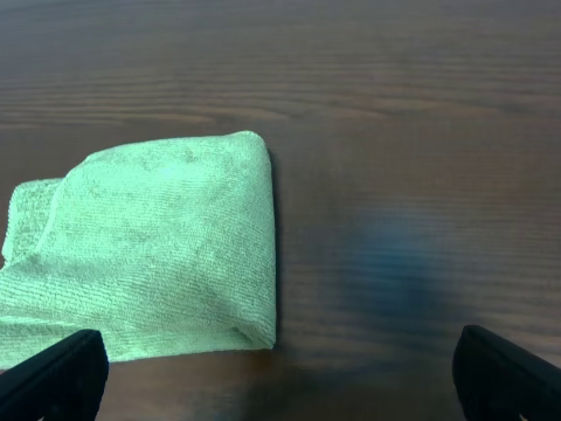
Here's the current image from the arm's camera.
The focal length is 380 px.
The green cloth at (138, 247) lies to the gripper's left.
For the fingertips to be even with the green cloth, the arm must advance 9.4 centimeters.
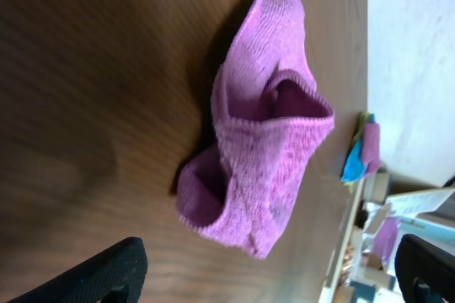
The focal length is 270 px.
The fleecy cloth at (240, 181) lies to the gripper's left.
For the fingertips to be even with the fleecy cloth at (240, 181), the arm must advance 4.7 centimeters.
